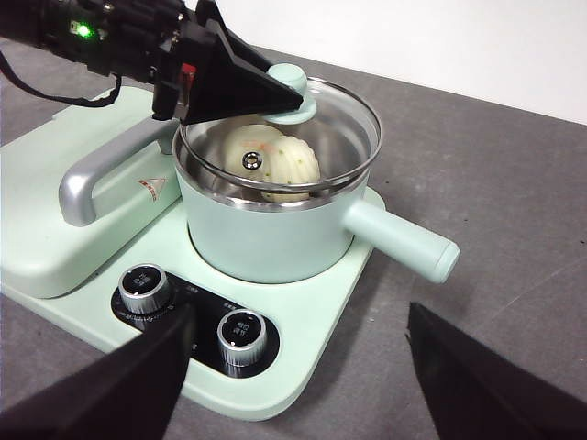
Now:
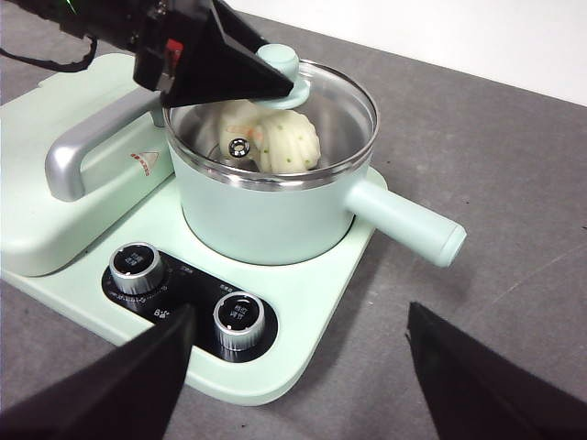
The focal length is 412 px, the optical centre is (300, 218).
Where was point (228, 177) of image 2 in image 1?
[232, 200]
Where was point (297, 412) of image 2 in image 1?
[301, 428]
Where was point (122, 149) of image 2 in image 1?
[131, 176]
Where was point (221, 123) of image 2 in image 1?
[226, 148]
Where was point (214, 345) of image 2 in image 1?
[217, 360]
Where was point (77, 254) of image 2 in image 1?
[88, 276]
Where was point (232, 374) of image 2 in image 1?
[235, 389]
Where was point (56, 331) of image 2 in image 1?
[67, 351]
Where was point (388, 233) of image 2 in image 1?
[386, 251]
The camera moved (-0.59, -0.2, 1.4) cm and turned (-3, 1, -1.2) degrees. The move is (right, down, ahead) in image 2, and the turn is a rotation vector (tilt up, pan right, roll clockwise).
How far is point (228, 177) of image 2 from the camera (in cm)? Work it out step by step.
Match in image 1: (232, 200)
Lens distortion: small
With the camera's turn undone = (232, 200) rotated by (3, -1, 1.2) degrees = (225, 177)
Parallax in x = 225 - 228 = -3 px, too small to triangulate
Depth ≈ 26.1 cm
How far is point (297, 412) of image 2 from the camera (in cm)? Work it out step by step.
Match in image 1: (301, 428)
Lens distortion: small
With the camera's turn undone = (301, 428) rotated by (3, -1, 1.2) degrees = (290, 401)
Parallax in y = 401 - 412 = -11 px
Pixels from centre = 401 - 218 = 183 px
Depth = (focal length × move down - pixels from centre × move ahead) / parallax = (412 × (-0.2) - 183 × 1.4) / (-11) = (-82.4 - 256.2) / (-11) = -338.6 / (-11) = 30.8 cm
